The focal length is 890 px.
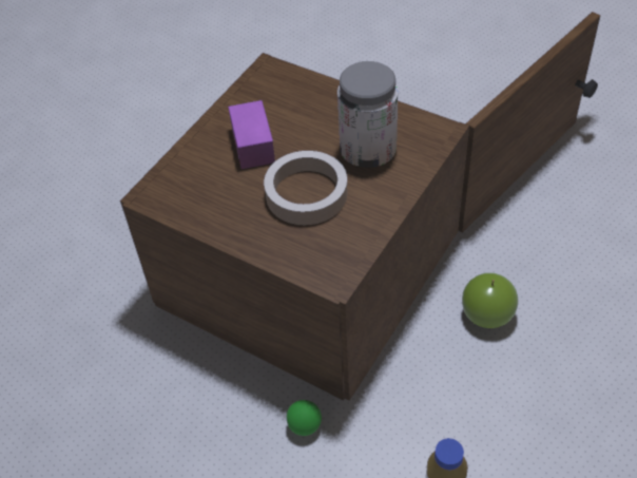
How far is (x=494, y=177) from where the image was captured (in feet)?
4.136

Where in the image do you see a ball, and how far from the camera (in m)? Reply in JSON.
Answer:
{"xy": [304, 417], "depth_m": 1.061}

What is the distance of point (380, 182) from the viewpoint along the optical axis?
42.05 inches

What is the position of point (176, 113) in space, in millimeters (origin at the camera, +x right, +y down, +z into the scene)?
(-235, -208, 1473)

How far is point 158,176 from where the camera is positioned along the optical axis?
1.092 metres

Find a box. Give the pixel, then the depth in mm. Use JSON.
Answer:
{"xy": [251, 134], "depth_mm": 1076}

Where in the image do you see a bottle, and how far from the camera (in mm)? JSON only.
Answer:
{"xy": [446, 464], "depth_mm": 933}

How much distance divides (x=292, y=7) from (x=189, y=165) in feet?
2.115

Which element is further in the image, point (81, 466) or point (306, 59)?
point (306, 59)

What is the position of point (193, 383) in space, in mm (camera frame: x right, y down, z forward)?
(-161, 186, 1144)

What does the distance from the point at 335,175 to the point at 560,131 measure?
484 mm

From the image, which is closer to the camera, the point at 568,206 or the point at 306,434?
the point at 306,434

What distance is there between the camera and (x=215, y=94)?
4.917ft

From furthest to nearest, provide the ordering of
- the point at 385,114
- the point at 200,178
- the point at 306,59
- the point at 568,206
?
the point at 306,59 > the point at 568,206 > the point at 200,178 > the point at 385,114

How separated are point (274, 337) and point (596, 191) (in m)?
0.549

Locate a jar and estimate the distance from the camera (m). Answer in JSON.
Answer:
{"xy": [367, 114], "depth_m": 1.009}

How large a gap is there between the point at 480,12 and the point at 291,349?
81.4 centimetres

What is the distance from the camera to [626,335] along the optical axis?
1159mm

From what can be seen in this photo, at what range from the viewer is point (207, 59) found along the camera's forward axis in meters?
1.559

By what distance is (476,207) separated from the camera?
1.267 m

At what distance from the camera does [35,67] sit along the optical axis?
1569mm
